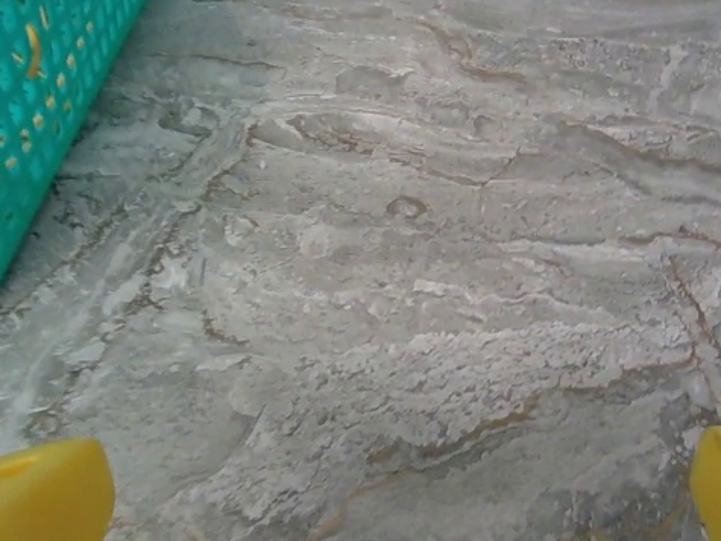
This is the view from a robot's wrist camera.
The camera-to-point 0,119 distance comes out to 7.1 inches.
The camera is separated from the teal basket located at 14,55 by 7.0 inches.
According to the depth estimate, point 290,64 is 10.8 inches from the camera.
